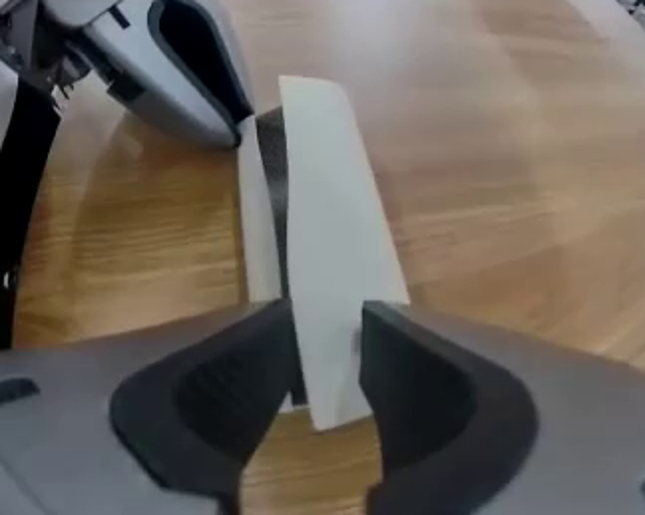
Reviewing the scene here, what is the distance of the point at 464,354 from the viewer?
2.83 inches

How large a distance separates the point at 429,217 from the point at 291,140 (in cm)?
9.6

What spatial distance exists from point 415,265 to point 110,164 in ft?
0.69

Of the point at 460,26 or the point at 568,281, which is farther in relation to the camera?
the point at 460,26

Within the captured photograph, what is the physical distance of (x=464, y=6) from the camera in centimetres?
22.8

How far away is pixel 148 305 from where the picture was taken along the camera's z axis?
0.534ft

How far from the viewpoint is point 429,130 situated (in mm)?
191

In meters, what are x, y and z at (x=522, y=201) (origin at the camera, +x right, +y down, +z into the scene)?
(0.136, -0.030, 0.181)

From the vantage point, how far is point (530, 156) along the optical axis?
189mm

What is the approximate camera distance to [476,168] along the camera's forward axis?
7.30 inches

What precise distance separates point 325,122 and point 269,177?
42 millimetres

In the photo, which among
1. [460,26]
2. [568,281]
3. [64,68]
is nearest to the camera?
[64,68]

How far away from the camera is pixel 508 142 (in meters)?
0.19

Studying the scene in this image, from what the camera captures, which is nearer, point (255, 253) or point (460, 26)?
point (255, 253)

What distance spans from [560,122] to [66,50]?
36.5 cm

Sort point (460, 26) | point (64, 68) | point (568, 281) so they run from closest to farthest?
point (64, 68) → point (568, 281) → point (460, 26)

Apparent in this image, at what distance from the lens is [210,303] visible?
16.4 cm

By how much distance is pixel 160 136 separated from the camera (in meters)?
0.18

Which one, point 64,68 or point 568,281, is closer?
point 64,68

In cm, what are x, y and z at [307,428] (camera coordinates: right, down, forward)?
(-0.8, 8.9, 15.6)

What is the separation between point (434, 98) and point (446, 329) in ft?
0.61

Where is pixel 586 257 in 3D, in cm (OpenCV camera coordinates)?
(18.0, 1.3, 17.3)

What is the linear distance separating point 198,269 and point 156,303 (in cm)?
3.1
